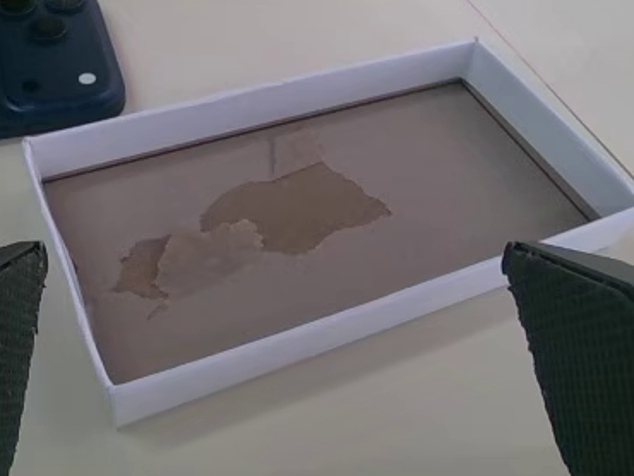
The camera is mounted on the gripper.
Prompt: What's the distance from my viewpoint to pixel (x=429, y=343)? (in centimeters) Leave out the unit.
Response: 19.1

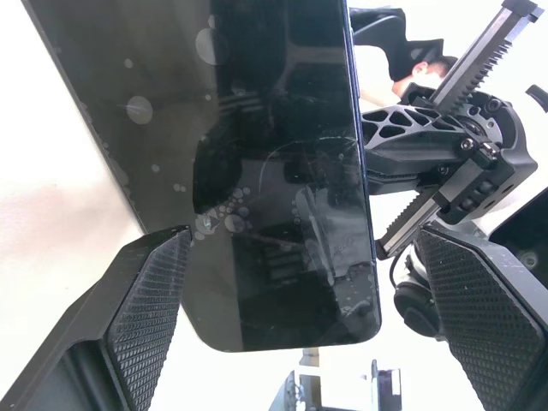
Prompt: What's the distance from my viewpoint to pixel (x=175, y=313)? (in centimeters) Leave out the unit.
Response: 8.3

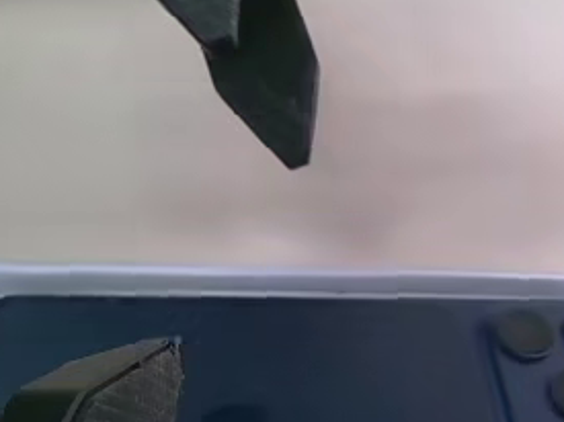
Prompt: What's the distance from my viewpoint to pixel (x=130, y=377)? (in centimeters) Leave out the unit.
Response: 8.4

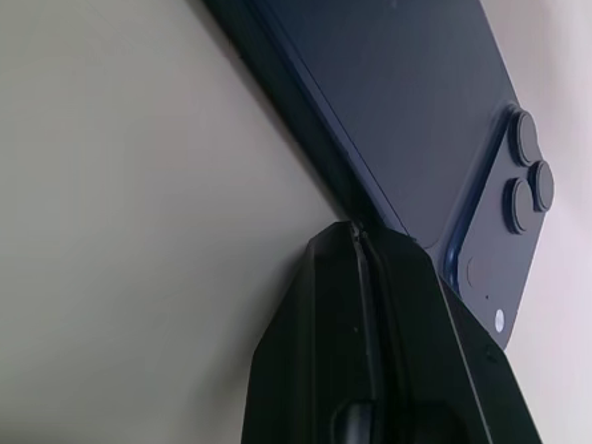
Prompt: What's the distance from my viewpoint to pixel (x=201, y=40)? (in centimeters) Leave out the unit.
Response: 8.0

